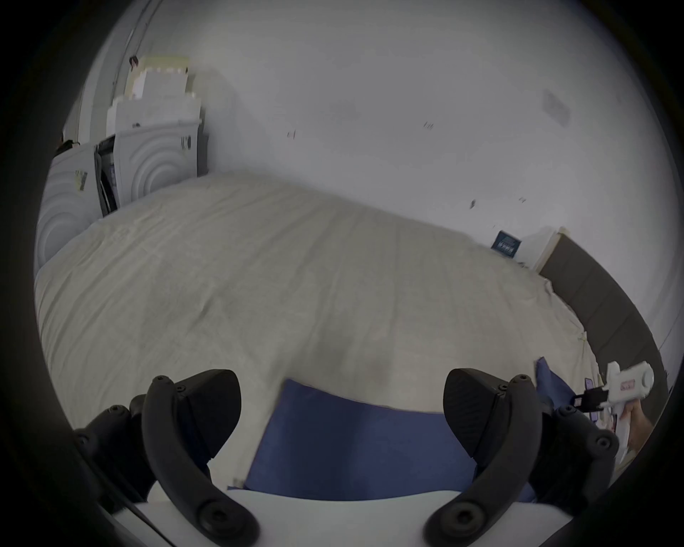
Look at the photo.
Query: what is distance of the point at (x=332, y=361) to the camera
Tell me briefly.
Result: I'd estimate 26.6 centimeters.
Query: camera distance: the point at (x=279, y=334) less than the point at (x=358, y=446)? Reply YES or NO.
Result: NO
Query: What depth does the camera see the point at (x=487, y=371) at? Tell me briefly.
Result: Somewhere near 28.9 centimeters.
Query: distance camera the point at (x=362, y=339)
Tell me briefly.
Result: About 30.7 centimeters from the camera.
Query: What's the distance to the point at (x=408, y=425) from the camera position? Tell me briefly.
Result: Close to 20.7 centimeters.
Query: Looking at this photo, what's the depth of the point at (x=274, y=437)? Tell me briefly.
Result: I'd say 17.0 centimeters.
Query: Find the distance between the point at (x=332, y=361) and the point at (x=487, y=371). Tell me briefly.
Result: Straight line: 29.6 centimeters.
